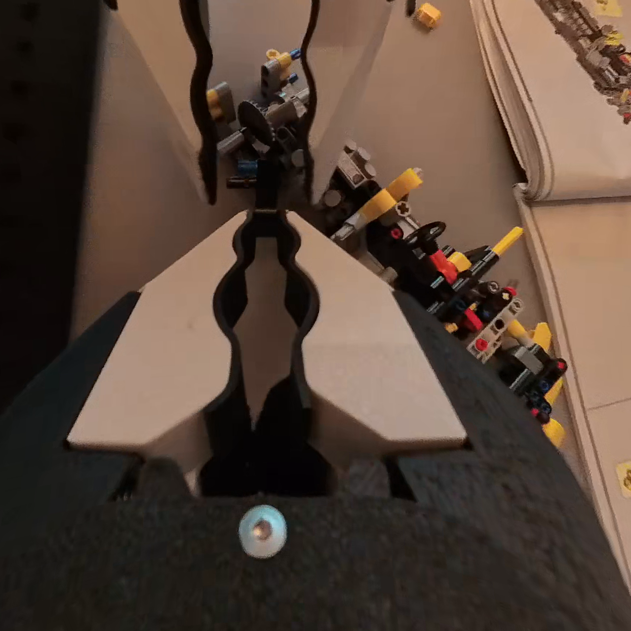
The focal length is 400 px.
For this image, determine the depth of the table at pixel [448, 110]. Answer: Looks like 25.3 cm.
Distance from camera: which is greater, the surface at [432, 390] or the open instruction booklet at pixel [616, 296]? Answer: The open instruction booklet at pixel [616, 296].
How far is the surface at [534, 113] from where the picture was taken? Answer: Maybe 24.9 cm.
the depth at the surface at [589, 142]? Answer: Maybe 25.9 cm.
Give me the depth of the surface at [549, 468]. Answer: It's about 6.9 cm away.
Work out which of the surface at [315, 346] and the surface at [620, 390] is closer to the camera. Answer: Going with the surface at [315, 346].
If I'm looking through this camera, how far away is the surface at [379, 462]? Answer: It's roughly 6.8 cm from the lens.
